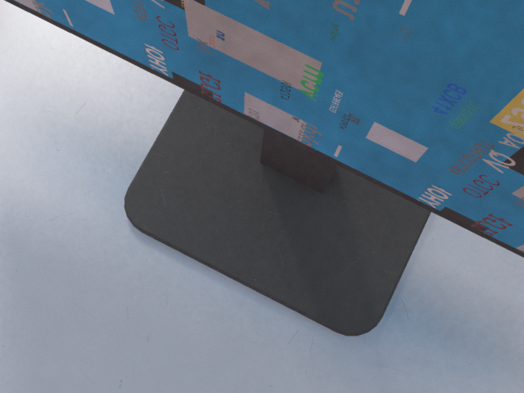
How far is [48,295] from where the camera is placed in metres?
0.561

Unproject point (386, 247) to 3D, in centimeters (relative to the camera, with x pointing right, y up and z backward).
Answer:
(9.7, -4.0, -56.8)

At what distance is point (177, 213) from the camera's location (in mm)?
569

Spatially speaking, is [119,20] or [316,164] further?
[316,164]

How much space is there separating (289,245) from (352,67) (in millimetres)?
259

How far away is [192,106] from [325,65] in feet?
0.872

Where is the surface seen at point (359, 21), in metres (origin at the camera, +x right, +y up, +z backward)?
(0.038, 0.068, -0.287)

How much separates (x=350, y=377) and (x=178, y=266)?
15.6 cm

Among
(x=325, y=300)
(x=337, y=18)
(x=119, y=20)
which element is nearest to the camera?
(x=337, y=18)

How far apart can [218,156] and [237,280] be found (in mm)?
99

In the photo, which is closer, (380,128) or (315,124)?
(380,128)

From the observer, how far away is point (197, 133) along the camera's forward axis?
0.584 metres

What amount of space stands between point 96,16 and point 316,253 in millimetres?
246

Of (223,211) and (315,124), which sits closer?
(315,124)

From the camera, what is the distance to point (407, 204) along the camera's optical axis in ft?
1.891

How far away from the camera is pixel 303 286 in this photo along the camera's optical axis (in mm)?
559

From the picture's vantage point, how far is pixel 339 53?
0.320 metres

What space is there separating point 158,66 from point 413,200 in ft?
0.582

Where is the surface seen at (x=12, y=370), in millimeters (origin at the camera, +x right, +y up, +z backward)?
(-186, -130, -547)

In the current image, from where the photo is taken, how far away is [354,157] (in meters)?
0.432

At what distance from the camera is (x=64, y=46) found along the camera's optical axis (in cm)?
60.8

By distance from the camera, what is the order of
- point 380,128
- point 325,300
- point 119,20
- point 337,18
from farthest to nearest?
point 325,300 > point 119,20 > point 380,128 > point 337,18

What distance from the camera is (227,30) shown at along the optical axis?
0.354 m
